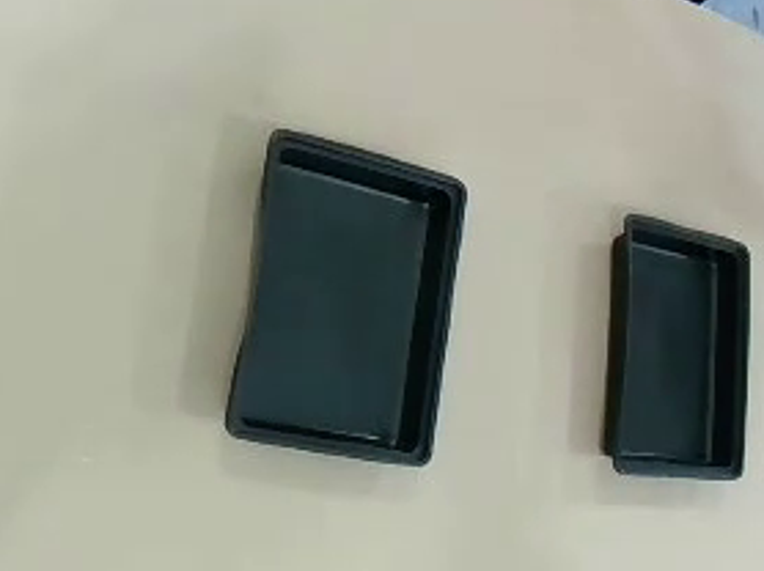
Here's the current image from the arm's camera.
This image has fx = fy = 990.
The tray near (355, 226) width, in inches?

5.0 inches

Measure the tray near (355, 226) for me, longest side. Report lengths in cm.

18.9 centimeters

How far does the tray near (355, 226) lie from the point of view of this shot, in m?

0.628 meters

